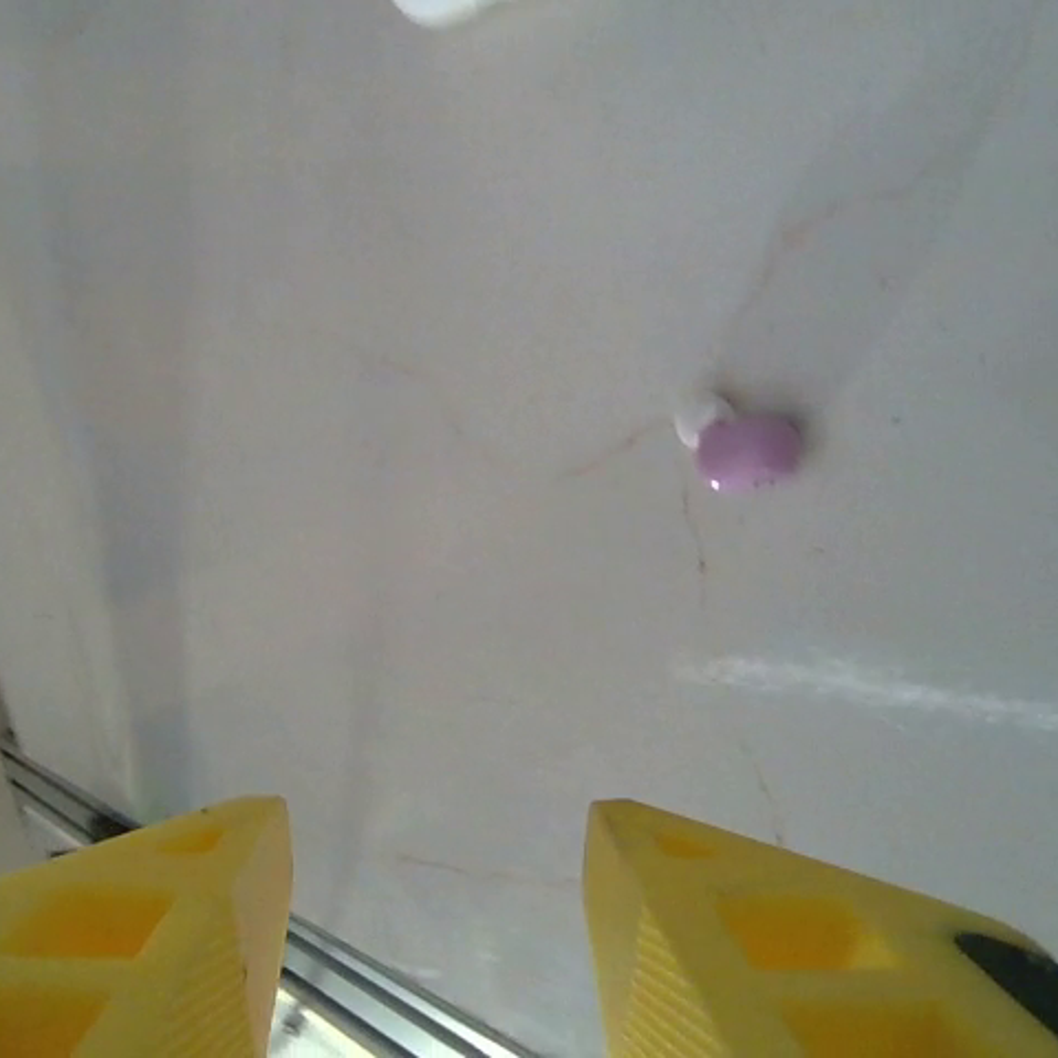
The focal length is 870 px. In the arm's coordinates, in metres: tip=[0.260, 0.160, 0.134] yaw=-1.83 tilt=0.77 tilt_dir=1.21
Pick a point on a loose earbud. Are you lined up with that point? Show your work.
Loose earbud: pixel (750, 448)
Spot straight below the gripper: (860, 525)
Error right in the picture ≈ -0.021 m
Error up in the picture ≈ 0.014 m
Picture right, in the arm's axes = (cos(yaw), sin(yaw)) = (cos(-1.83), sin(-1.83)) = (-0.256, -0.967)
Picture up, in the arm's axes = (-sin(yaw), cos(yaw)) = (0.967, -0.256)
Move = error right × picture right + error up × picture up = -0.021 × (-0.256, -0.967) + 0.014 × (0.967, -0.256) = (0.019, 0.017) m
Target = tip + move = (0.260, 0.160) + (0.019, 0.017) = (0.279, 0.177) m
Length of the move = √(0.019² + 0.017²) = 0.025 m
Lined up (within 0.02 m)? 0.025 ≥ 0.02, so no
